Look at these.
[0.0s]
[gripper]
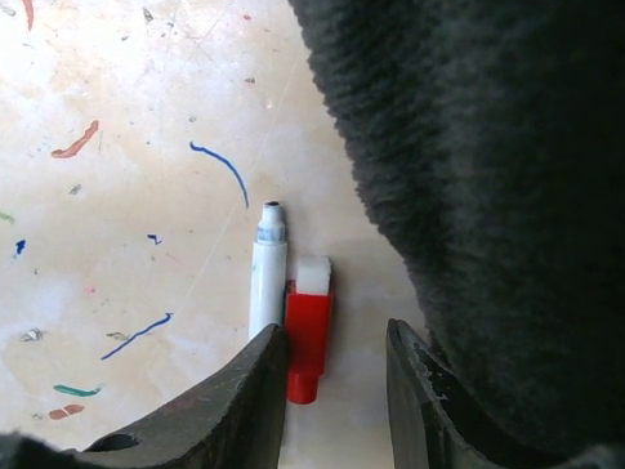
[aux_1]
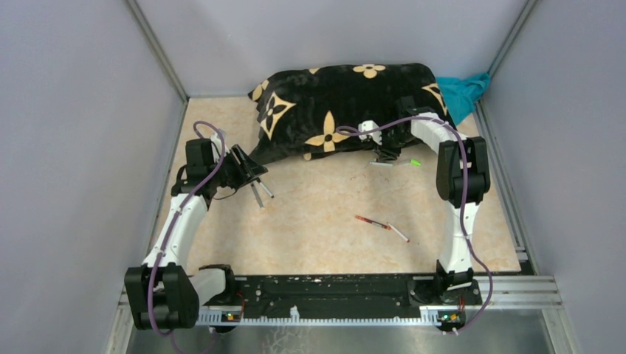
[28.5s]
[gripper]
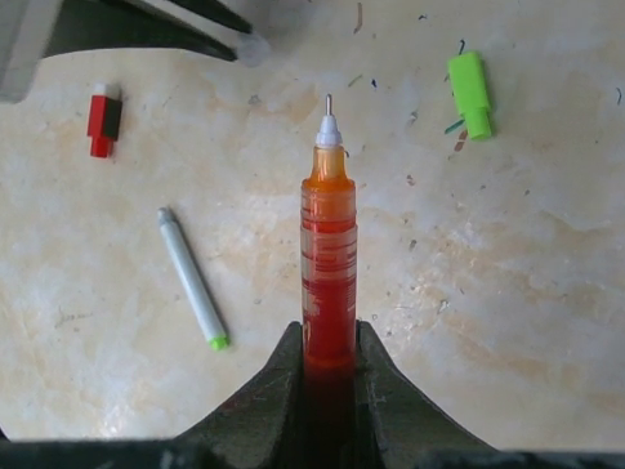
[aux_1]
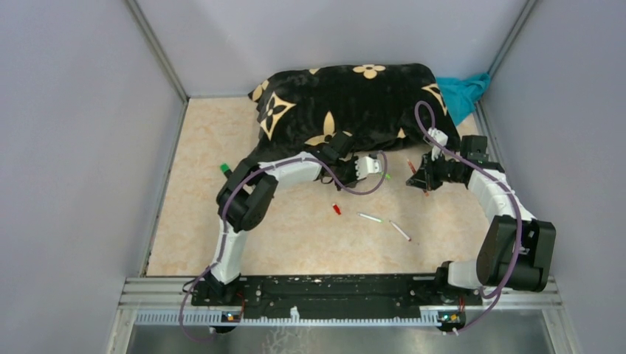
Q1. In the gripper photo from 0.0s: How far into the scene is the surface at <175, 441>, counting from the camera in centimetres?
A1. 7.4 centimetres

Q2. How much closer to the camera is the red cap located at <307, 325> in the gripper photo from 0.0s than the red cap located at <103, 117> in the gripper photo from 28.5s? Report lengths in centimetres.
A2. 16.9 centimetres

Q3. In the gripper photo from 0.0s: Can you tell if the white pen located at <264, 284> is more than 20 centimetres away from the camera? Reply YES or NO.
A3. NO

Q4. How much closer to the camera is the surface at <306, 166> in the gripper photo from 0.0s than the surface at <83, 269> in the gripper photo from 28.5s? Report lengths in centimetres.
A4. 18.4 centimetres

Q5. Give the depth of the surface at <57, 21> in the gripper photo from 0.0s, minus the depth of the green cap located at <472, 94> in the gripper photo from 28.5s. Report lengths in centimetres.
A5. -8.4 centimetres

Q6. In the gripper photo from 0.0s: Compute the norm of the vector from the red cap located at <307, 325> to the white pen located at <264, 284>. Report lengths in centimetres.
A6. 1.6 centimetres

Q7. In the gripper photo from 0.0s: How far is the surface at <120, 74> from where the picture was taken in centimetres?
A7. 14.5 centimetres

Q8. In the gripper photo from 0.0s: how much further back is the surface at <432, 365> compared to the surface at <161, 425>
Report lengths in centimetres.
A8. 2.6 centimetres

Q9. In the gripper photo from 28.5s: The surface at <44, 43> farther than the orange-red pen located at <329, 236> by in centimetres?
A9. 4.2 centimetres

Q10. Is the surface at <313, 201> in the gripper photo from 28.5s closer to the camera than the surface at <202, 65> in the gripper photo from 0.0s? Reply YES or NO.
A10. YES

